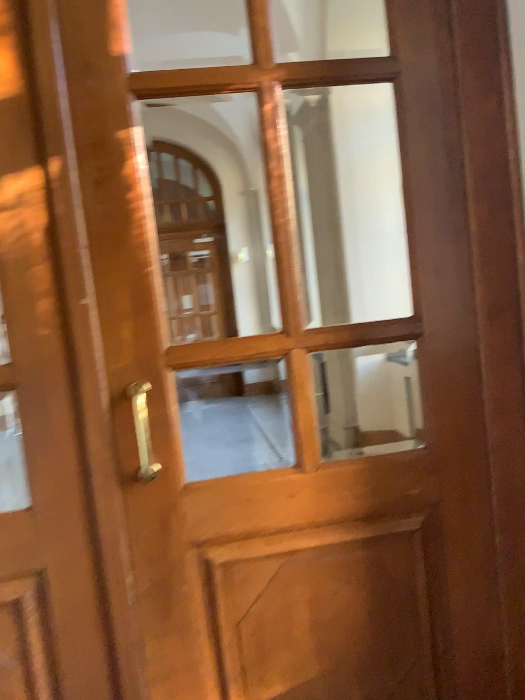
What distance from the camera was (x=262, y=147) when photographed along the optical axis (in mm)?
1534

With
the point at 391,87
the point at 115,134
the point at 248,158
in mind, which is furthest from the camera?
the point at 248,158

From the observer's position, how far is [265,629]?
162 centimetres

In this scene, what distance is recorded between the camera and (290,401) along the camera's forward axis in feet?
5.20

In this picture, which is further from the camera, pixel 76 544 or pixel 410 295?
pixel 410 295

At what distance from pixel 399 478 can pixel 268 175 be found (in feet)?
2.98

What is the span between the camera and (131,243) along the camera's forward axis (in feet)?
4.89

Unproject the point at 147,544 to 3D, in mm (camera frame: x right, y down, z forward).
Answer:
(-302, 536, 1542)

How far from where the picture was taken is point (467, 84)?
5.15 feet

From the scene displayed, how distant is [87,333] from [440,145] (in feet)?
3.50

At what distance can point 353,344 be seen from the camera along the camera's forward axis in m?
1.61

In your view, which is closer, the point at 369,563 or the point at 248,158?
the point at 369,563

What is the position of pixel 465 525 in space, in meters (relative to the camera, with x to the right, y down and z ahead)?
(0.58, 0.53, 1.67)

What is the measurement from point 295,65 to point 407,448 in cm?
109

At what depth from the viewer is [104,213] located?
1474 millimetres

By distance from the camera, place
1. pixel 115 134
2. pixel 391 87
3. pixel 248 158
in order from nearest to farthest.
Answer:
pixel 115 134 → pixel 391 87 → pixel 248 158

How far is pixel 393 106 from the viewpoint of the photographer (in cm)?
158

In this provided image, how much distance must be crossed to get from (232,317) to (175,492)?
0.49 metres

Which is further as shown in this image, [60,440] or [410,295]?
[410,295]

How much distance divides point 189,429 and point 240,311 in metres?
0.80

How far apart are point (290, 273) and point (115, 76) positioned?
664 millimetres

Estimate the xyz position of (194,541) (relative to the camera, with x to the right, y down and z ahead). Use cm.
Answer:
(-18, 54, 157)

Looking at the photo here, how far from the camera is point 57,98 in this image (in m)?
1.41
